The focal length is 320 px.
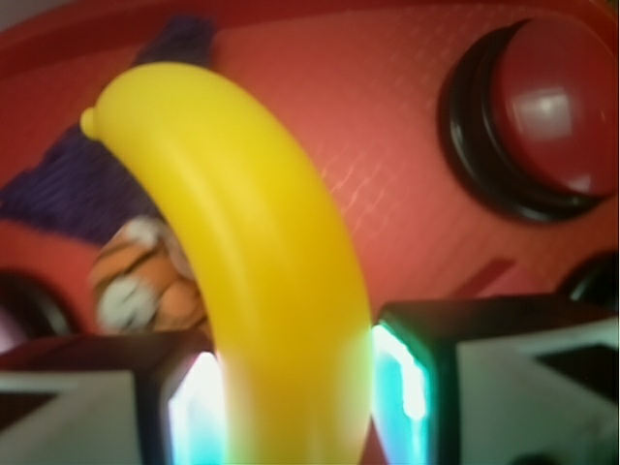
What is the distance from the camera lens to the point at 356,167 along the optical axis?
0.453 feet

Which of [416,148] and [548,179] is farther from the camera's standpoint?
[416,148]

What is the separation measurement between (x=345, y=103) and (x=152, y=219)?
9.5 centimetres

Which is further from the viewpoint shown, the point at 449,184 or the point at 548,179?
the point at 449,184

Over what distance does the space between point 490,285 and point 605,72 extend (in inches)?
3.64

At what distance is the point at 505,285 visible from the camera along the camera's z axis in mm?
122

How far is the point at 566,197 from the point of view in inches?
4.41

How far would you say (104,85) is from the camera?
0.14m

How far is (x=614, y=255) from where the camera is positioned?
127 millimetres

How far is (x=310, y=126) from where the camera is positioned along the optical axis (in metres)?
0.14

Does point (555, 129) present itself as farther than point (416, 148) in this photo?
No

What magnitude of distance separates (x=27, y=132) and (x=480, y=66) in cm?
20.2

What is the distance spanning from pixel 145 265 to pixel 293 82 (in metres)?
0.10

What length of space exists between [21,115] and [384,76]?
0.17 metres

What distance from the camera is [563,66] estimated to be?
0.10 m

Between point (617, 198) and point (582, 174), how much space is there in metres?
0.06

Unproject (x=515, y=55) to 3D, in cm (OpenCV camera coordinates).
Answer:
(7.8, -6.4, 10.4)

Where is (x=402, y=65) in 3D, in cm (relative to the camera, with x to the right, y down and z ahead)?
(4.8, -7.6, 13.8)

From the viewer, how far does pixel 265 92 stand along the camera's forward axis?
0.457ft

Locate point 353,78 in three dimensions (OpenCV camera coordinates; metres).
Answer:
(0.026, -0.070, 0.138)

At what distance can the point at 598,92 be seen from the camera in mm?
102
